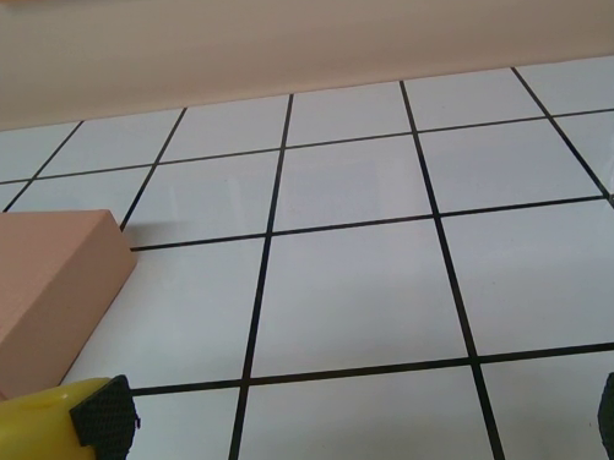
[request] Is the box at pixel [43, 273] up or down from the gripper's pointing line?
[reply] Down.
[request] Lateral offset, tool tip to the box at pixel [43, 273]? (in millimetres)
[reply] 148 millimetres left.
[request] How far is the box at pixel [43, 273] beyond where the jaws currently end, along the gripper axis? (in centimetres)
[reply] 12.1 centimetres.
